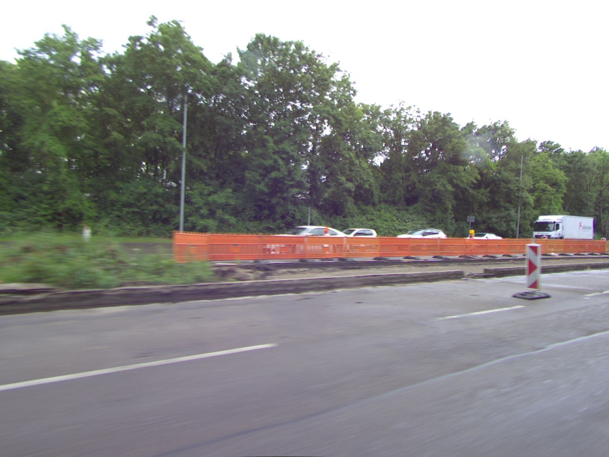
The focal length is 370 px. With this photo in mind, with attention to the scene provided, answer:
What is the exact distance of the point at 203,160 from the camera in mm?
28043

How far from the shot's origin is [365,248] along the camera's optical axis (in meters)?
17.9

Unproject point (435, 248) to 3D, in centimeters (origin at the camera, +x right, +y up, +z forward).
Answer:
(706, -105, 2069)

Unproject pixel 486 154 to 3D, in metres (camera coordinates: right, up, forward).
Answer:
(20.14, 7.86, 42.78)

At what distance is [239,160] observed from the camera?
118ft

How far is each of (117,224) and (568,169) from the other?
64054 millimetres

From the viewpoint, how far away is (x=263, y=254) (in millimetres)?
14815

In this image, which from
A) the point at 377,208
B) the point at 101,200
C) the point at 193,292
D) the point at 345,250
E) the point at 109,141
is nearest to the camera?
the point at 193,292

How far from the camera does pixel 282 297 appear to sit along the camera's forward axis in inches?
334

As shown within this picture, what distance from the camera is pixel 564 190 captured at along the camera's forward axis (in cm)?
6021

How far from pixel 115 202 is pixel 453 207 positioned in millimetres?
36726

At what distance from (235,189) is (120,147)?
30.6ft

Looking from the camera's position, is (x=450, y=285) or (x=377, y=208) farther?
(x=377, y=208)

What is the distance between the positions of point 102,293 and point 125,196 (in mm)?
19258

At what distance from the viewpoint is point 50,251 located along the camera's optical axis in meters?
7.88

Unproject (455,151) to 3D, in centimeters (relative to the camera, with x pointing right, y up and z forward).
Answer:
(1573, 781, 4029)

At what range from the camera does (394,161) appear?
40.9 metres

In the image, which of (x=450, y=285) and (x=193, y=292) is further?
(x=450, y=285)

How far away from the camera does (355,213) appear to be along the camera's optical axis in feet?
115

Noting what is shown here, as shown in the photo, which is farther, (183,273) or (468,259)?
(468,259)

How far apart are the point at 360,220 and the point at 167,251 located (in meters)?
26.3

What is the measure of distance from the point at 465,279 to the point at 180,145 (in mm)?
20203

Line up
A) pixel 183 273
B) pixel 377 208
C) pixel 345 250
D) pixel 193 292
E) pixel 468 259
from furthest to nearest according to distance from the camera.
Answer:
pixel 377 208, pixel 468 259, pixel 345 250, pixel 183 273, pixel 193 292
